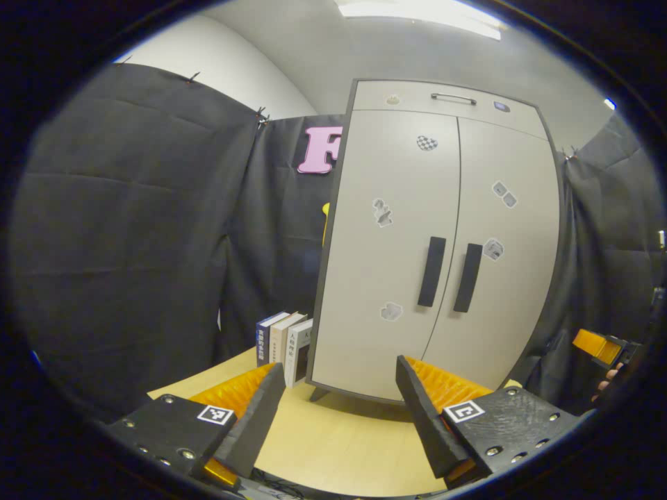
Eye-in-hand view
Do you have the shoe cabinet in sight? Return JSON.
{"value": true}

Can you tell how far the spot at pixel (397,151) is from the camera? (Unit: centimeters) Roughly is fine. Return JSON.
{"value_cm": 44}

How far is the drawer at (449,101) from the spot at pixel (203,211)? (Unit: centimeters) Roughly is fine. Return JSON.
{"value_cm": 113}

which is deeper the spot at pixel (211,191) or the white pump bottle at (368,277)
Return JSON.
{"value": null}

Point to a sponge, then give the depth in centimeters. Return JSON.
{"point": null, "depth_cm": null}

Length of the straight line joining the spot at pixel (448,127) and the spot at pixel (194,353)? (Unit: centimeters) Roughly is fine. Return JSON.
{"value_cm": 145}

